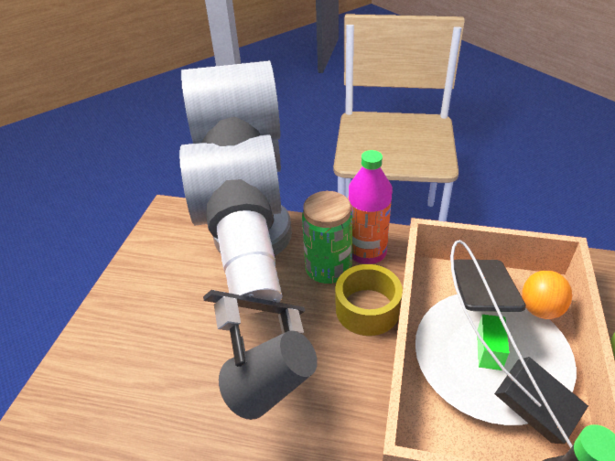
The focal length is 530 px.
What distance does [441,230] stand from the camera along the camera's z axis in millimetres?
810

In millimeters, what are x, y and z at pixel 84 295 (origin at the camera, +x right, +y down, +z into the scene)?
(-866, 255, 2084)

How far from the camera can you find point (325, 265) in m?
0.793

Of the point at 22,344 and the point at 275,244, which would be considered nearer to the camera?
the point at 275,244

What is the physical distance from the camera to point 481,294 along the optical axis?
0.685 m

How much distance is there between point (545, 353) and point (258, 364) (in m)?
0.419

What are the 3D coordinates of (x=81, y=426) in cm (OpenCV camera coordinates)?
(-28.3, 24.7, 67.3)

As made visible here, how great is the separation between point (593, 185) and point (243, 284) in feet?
7.809

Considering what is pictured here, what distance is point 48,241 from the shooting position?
2320 mm

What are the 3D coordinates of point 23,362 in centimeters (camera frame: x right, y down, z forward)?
(-98.7, 46.0, 187.2)

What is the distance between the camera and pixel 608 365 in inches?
24.20

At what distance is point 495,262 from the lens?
784mm

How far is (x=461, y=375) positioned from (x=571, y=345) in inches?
6.68

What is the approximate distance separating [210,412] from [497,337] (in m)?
0.384

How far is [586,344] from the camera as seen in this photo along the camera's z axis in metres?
0.689

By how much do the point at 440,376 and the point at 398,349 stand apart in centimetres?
8.4

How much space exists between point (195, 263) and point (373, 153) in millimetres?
346

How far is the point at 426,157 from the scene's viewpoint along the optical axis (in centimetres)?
188.3

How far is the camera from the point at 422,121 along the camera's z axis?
6.770 feet
